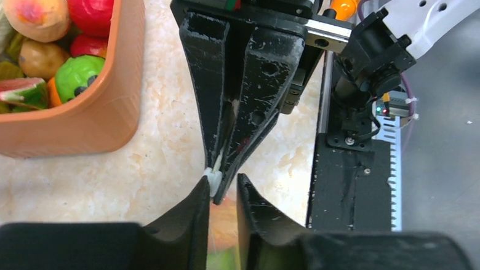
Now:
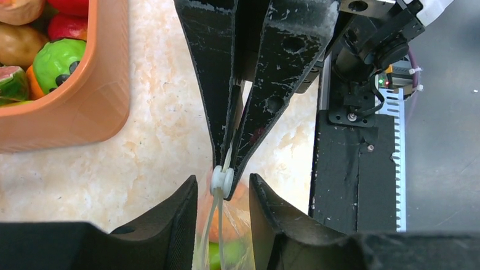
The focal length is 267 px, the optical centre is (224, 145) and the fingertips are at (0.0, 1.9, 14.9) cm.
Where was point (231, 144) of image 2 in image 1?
[221, 151]
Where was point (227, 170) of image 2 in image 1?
[216, 172]
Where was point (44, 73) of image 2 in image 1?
[64, 84]
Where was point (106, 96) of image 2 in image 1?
[118, 109]
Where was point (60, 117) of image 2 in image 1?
[75, 125]
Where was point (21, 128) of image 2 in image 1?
[37, 133]
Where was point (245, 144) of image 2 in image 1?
[233, 152]
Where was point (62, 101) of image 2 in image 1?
[78, 109]
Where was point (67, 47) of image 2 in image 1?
[87, 62]
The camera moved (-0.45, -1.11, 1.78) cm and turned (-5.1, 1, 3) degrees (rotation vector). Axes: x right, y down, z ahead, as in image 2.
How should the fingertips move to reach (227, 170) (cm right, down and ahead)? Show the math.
Same point in image 1: (216, 172)
Lens distortion: small
Without the rotation = (216, 172) rotated by (5.1, -1, -3) degrees = (212, 149)
Shift in y = 149 − 170 = -21 px
Pixels from centre = 149 − 145 = 4 px
Depth = (focal length × move down − pixels from centre × move ahead) / shift = (267 × (-1.11) − 4 × 1.78) / (-21) = (-296.37 − 7.12) / (-21) = -303.49 / (-21) = 14.5 cm
Right of the camera = (x − centre x) × depth / focal length = (227 − 224) × 14.5 / 267 = 0.2 cm
Down from the camera = (y − centre y) × depth / focal length = (170 − 145) × 14.5 / 267 = 1.4 cm
From the fingertips = (right, down, depth) − fingertips = (0.2, 1.4, 14.5) − (0.0, 1.9, 14.9) = (0.2, -0.5, -0.4) cm
Between the fingers? yes
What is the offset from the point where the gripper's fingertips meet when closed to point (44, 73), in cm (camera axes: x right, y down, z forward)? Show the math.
Same point in image 1: (64, 84)
Lens distortion: small
Without the rotation = (64, 84) rotated by (5.1, -1, -3) degrees = (50, 67)
Shift in x = 50 − 44 = 6 px, too small to triangulate
Depth ≈ 28.5 cm
Right of the camera ≈ -19.5 cm
Down from the camera ≈ -7.8 cm
From the fingertips = (right, down, depth) − fingertips = (-19.5, -7.8, 28.5) − (0.0, 1.9, 14.9) = (-19.5, -9.7, 13.6) cm
Between the fingers? no
